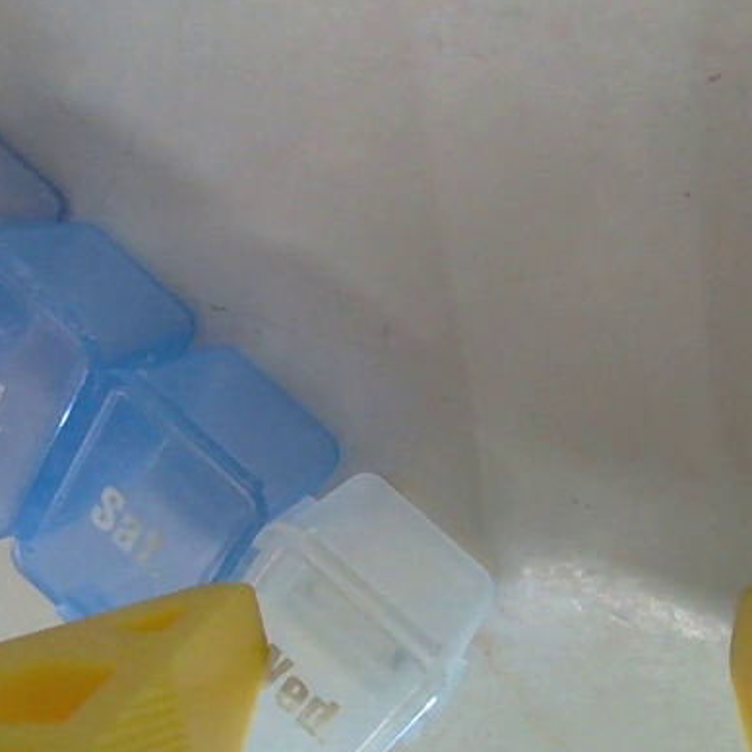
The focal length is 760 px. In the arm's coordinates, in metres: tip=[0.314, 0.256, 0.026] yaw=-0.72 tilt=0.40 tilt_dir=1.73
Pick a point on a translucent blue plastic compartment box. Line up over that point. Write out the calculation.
Translucent blue plastic compartment box: at (20, 314)
Spot straight below the gripper: (522, 573)
Error right in the picture: about -0.061 m
Error up in the picture: about 0.036 m
Picture right, in the arm's axes = (cos(yaw), sin(yaw)) = (cos(-0.72), sin(-0.72)) = (0.752, -0.659)
Picture up, in the arm's axes = (-sin(yaw), cos(yaw)) = (0.659, 0.752)
Move = error right * picture right + error up * picture up = -0.061 * (0.752, -0.659) + 0.036 * (0.659, 0.752) = (-0.022, 0.067) m
New position = tip + move = (0.314, 0.256) + (-0.022, 0.067) = (0.292, 0.323) m
Length of the move = sqrt((-0.022)^2 + 0.067^2) = 0.071 m
Lined up before the move (within 0.02 m)? 0.071 >= 0.02, so no
